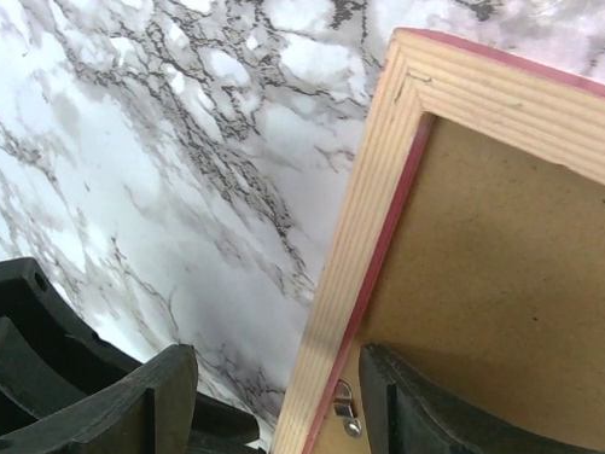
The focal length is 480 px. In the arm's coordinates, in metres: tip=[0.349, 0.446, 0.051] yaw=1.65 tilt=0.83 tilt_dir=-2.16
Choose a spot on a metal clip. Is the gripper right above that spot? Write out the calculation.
Metal clip: at (344, 407)
Spot straight below the gripper: (320, 331)
Gap right in the image ≈ 0.010 m
Gap up in the image ≈ -0.029 m
Image right, in the arm's axes = (cos(yaw), sin(yaw)) = (cos(1.65), sin(1.65)) = (-0.079, 0.997)
Image up, in the arm's axes = (-sin(yaw), cos(yaw)) = (-0.997, -0.079)
Move = gap right × image right + gap up × image up = 0.010 × (-0.079, 0.997) + (-0.029) × (-0.997, -0.079) = (0.028, 0.012) m
Goal = tip + move = (0.349, 0.446) + (0.028, 0.012) = (0.377, 0.458) m
Distance to move = √(0.028² + 0.012²) = 0.030 m
Lined up (within 0.02 m)? 0.030 ≥ 0.02, so no
